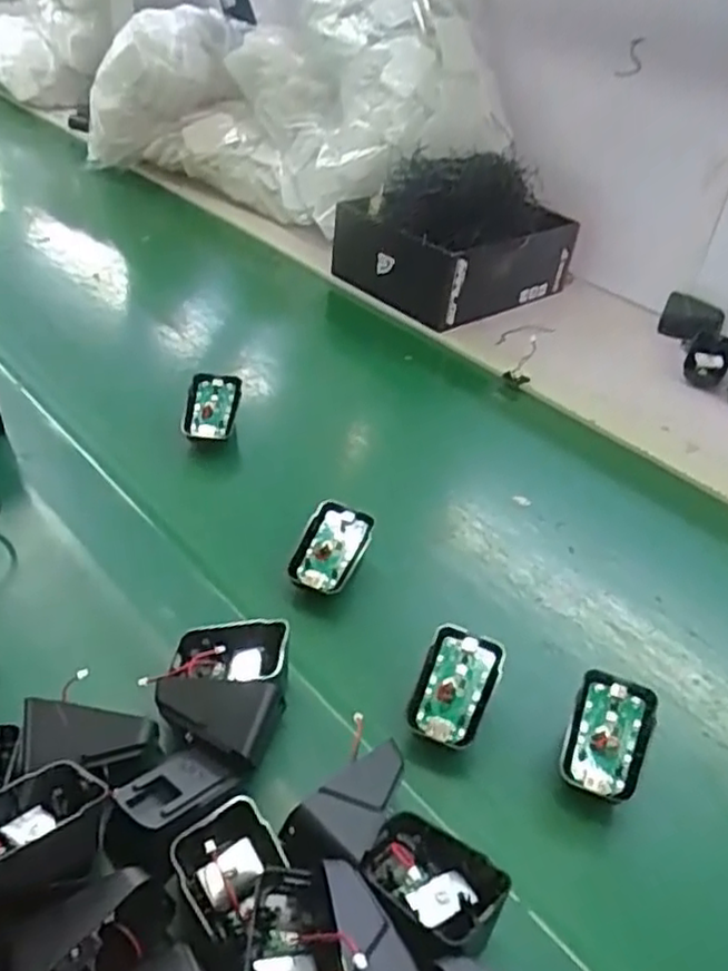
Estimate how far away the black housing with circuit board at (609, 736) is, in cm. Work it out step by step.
Edges: (627, 680), (590, 796)
Real size ≈ 7.0 cm
Size in the image = √((627 - 590)² + (796 - 680)²) = 122 px
Focal length ≈ 780 px
Distance = focal length × real size / size in the image = 780 × 7.0 / 122 = 44.8 cm
